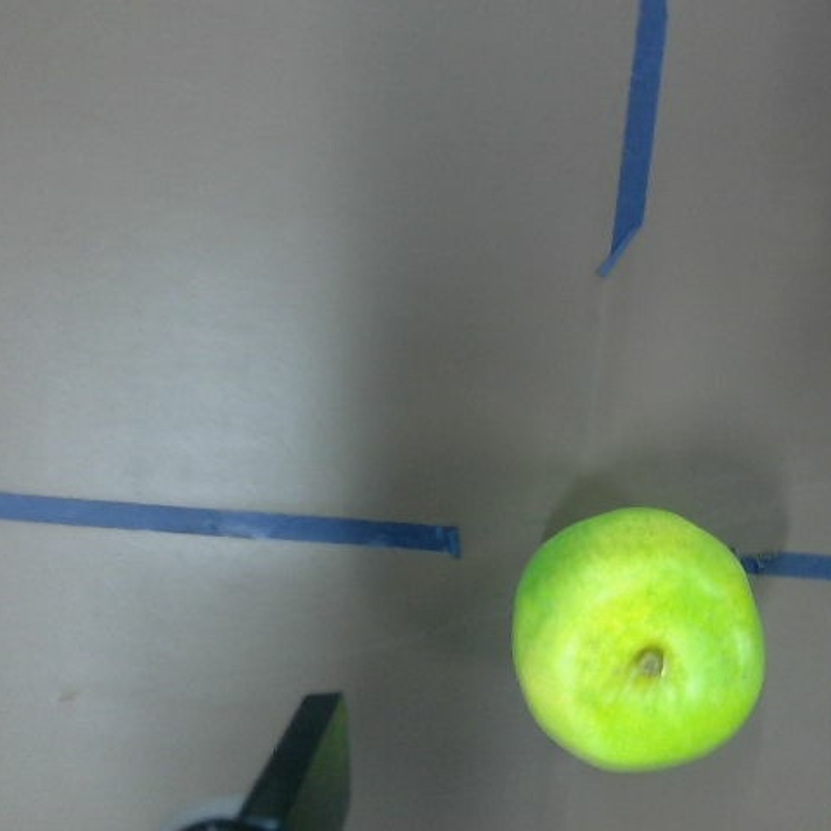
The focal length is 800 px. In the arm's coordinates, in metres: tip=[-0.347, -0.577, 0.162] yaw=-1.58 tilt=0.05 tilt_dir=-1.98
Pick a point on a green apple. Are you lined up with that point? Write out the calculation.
Green apple: at (636, 627)
Where the gripper would land: (551, 563)
Error right in the picture ≈ 0.023 m
Error up in the picture ≈ -0.014 m
Picture right, in the arm's axes = (cos(yaw), sin(yaw)) = (cos(-1.58), sin(-1.58)) = (-0.009, -1.000)
Picture up, in the arm's axes = (-sin(yaw), cos(yaw)) = (1.000, -0.009)
Move = error right · picture right + error up · picture up = 0.023 · (-0.009, -1.000) + (-0.014) · (1.000, -0.009) = (-0.014, -0.023) m
New position = tip + move = (-0.347, -0.577) + (-0.014, -0.023) = (-0.361, -0.600) m
Length of the move = √((-0.014)² + (-0.023)²) = 0.027 m
Lined up (within 0.02 m)? 0.027 ≥ 0.02, so no
